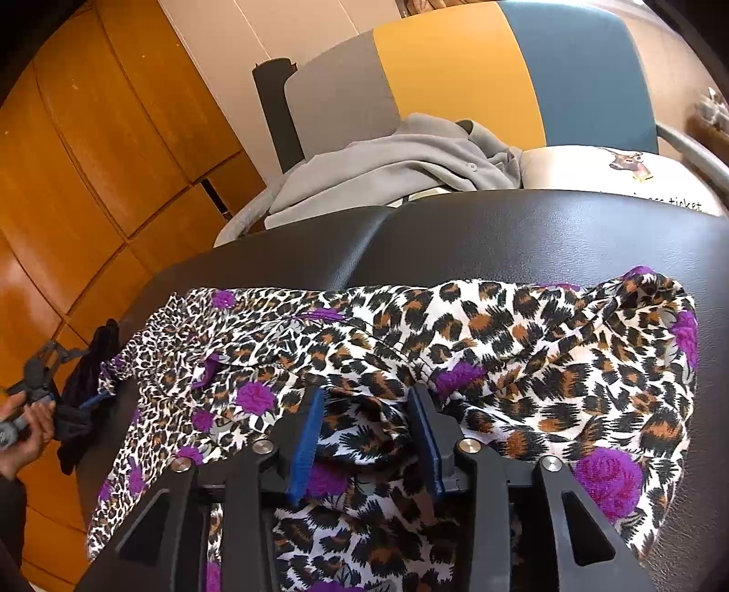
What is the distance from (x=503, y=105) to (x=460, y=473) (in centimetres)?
76.2

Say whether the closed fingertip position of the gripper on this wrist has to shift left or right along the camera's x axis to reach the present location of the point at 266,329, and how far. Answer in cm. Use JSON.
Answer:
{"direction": "left", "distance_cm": 6.9}

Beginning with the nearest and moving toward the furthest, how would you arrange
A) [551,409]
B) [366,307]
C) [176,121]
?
[551,409] < [366,307] < [176,121]

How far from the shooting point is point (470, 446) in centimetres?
7.3

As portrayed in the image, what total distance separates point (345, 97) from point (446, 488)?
35.85 inches

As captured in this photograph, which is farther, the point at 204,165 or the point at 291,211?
the point at 204,165

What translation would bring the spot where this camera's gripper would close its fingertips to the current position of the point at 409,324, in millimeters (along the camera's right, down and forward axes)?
(21, -34, 5)

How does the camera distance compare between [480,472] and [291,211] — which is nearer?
[480,472]

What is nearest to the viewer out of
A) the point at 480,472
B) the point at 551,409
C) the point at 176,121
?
the point at 480,472

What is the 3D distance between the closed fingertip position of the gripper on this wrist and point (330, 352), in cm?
2.8

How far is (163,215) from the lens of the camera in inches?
32.92

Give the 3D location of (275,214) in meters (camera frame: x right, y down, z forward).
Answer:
(-0.223, -0.261, 0.644)

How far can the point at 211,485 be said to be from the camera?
6.0cm

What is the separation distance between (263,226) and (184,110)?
852 millimetres

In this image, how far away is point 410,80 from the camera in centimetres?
53.1

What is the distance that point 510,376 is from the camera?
0.100 metres

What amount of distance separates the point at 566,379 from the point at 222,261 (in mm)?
484

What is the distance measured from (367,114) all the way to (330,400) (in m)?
0.817

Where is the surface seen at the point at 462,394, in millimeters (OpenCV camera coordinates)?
(39, 30, 106)

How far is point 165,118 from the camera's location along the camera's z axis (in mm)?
722

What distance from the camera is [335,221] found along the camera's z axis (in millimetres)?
329

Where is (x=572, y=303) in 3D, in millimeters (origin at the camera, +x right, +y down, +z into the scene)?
(96, -7, 103)

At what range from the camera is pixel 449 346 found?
4.59 inches

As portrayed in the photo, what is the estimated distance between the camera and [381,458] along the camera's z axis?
100 millimetres

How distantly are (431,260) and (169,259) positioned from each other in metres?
1.072

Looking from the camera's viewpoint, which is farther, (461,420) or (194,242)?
(194,242)

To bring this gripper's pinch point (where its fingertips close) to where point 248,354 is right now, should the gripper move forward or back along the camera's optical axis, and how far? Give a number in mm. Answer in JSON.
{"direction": "forward", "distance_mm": 47}
